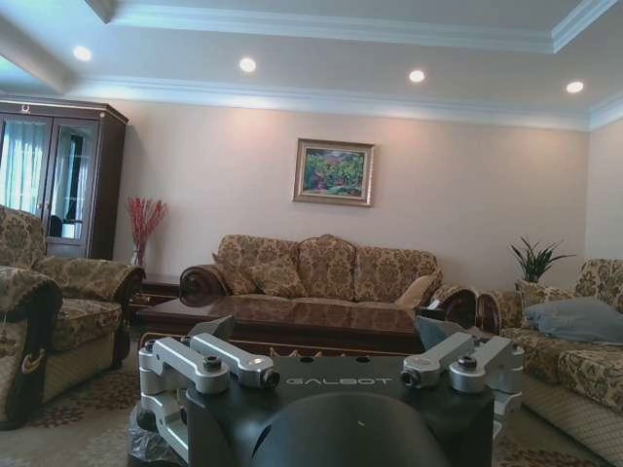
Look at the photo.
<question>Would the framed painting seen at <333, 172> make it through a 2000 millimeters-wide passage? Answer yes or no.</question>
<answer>yes</answer>
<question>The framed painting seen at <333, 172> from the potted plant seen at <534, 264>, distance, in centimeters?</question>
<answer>210.6 centimeters</answer>
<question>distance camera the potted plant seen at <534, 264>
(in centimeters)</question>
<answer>353.8 centimeters</answer>
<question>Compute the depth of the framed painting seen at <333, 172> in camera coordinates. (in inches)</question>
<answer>154.4 inches</answer>
